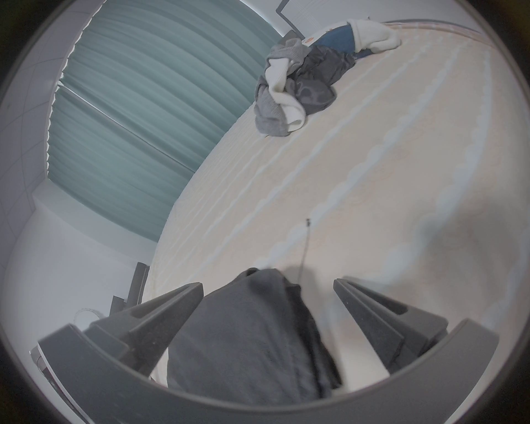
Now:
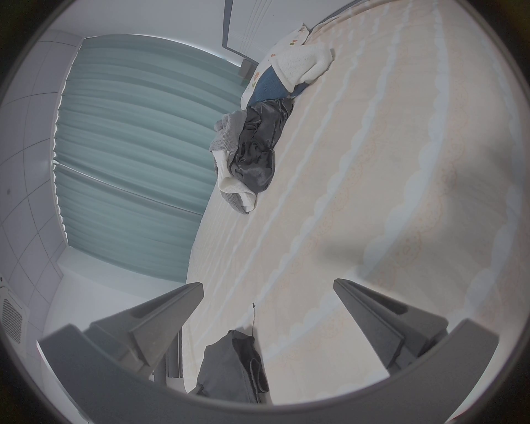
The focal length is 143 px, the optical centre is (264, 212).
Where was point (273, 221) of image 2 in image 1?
[343, 126]
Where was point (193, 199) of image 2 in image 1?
[192, 154]
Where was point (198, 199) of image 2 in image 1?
[197, 156]
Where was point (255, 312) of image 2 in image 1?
[311, 234]
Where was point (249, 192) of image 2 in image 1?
[300, 109]
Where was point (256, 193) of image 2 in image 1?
[307, 113]
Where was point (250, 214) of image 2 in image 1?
[293, 133]
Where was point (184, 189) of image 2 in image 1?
[185, 140]
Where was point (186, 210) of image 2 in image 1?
[180, 164]
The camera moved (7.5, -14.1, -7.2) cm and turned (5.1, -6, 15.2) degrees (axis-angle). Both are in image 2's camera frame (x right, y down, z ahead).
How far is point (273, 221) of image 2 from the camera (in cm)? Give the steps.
In image 1: (343, 126)
Lens distortion: too large to triangulate
Depth ≈ 23.1 cm
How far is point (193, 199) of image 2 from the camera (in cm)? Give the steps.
In image 1: (192, 154)
Lens distortion: too large to triangulate
Depth ≈ 162.6 cm
